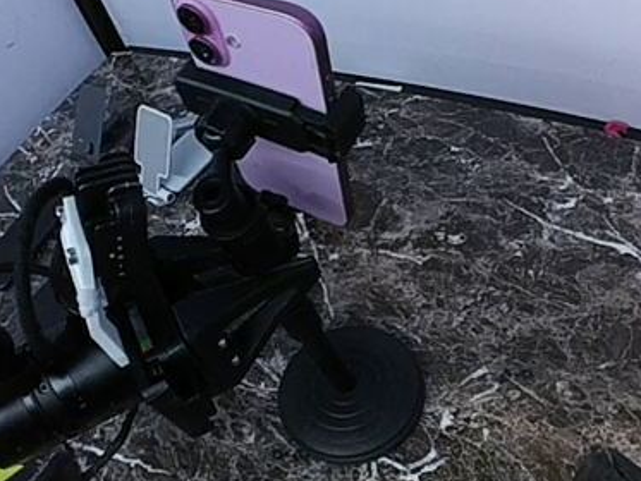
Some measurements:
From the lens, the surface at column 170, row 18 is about 81.5 centimetres away.
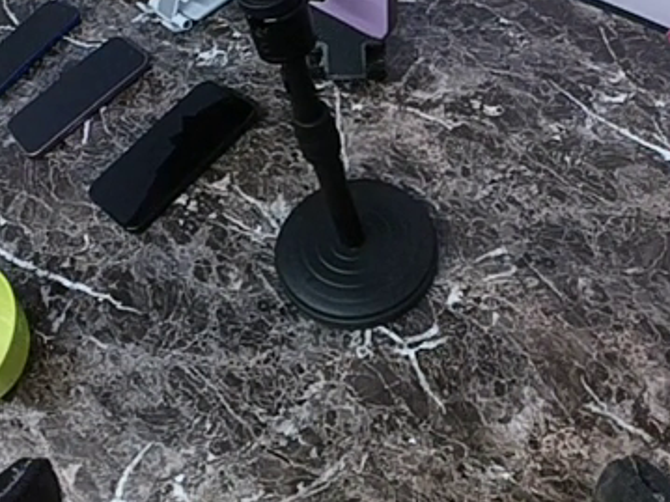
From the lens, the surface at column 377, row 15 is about 28.8 centimetres away.
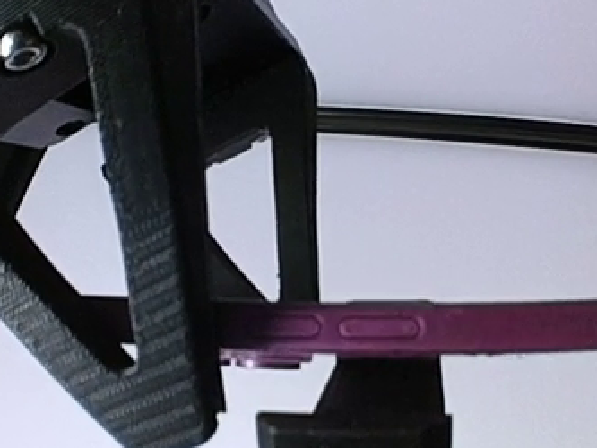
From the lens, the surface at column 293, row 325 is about 8.7 centimetres away.
